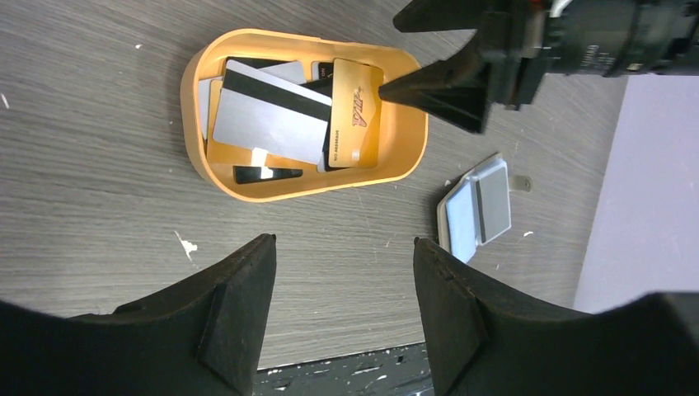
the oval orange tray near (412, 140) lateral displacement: Right 6 centimeters.
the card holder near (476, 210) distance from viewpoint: 43 centimeters.
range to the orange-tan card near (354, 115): 30 centimeters.
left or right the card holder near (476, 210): Right.
